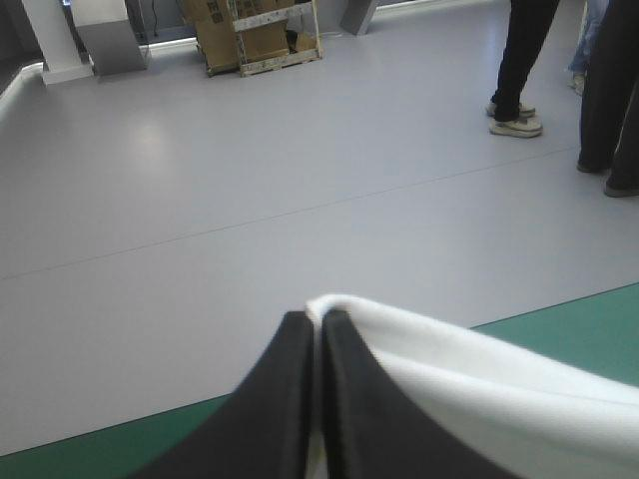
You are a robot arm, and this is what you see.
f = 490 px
Say the depth of the spot at column 584, row 348. Give it in cm. Format: JSON

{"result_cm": 63.8}

From where this photo was taken, how far away is the spot at column 394, row 400? Give it in cm. Format: JSON

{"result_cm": 7.8}

Where along the depth axis is the spot at column 525, row 316, counting from the camera? Give it in cm. Format: JSON

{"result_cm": 69.7}

How far away from the viewer does the spot at column 370, row 435 sit? Give it in cm. Format: JSON

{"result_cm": 6.8}

